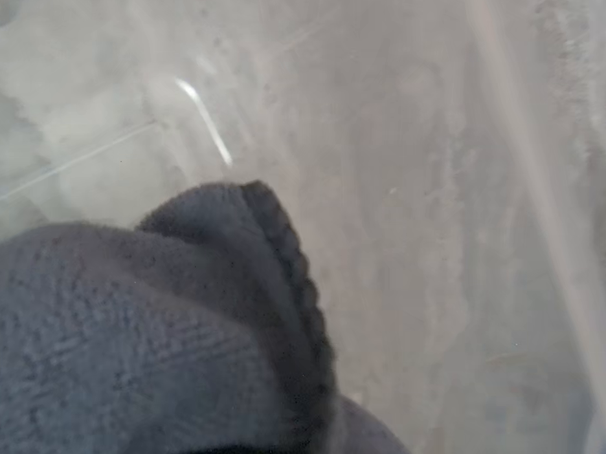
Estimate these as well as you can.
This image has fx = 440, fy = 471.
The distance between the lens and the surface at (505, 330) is 16.2 centimeters.
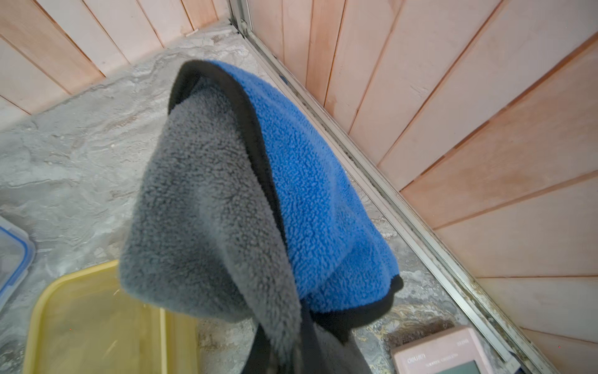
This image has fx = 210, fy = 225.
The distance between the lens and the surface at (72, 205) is 29.6 centimeters.
